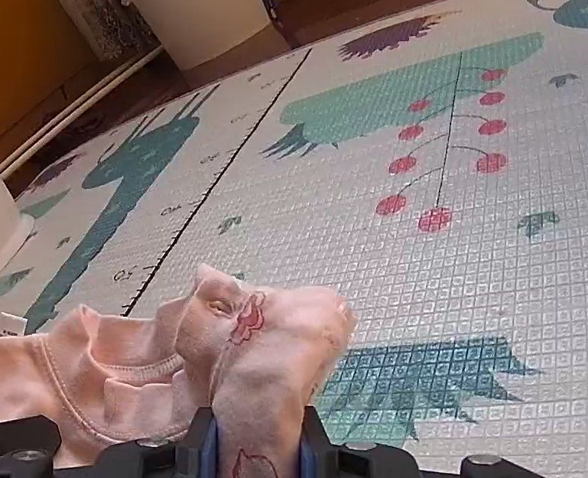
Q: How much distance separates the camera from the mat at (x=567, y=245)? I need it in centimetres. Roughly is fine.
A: ~29 centimetres
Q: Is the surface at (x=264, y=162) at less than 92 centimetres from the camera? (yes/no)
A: yes
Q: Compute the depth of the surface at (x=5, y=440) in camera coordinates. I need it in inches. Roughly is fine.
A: ~7 inches
